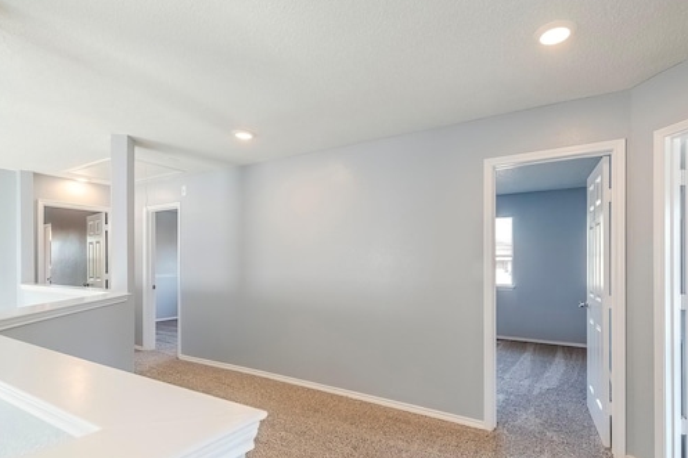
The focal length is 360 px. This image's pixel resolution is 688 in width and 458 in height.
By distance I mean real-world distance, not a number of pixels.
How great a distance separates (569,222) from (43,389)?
576 centimetres

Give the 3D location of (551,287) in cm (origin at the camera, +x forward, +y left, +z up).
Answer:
(509, -313, -87)

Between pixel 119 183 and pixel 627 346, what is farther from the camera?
pixel 119 183

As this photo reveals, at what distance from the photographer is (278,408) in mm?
3042

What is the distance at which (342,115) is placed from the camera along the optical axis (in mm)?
2792

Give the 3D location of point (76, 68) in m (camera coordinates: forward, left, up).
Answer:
(2.28, 1.49, 0.90)

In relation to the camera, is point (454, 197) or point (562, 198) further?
point (562, 198)

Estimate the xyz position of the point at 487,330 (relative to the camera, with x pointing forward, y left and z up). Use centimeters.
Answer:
(258, -109, -76)

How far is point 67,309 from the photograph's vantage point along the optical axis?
245 centimetres

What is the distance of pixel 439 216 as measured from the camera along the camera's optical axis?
290 centimetres

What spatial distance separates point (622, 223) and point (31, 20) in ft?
10.9

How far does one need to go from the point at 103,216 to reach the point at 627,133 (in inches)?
251

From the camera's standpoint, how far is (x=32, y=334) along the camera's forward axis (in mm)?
2182

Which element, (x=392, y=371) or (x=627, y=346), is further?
(x=392, y=371)

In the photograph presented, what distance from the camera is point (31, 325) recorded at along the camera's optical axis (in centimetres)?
218

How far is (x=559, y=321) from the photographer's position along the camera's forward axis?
4.94 meters

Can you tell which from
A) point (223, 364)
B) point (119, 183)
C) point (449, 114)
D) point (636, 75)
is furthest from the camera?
point (223, 364)

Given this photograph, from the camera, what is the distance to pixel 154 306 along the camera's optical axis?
5.24m

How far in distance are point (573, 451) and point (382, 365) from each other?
1526mm

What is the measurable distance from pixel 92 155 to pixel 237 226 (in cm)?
161

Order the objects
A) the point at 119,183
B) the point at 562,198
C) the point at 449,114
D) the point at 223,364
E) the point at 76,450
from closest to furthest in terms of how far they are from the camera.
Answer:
the point at 76,450
the point at 449,114
the point at 119,183
the point at 223,364
the point at 562,198

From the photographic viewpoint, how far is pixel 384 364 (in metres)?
3.11

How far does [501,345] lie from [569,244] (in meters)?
1.78
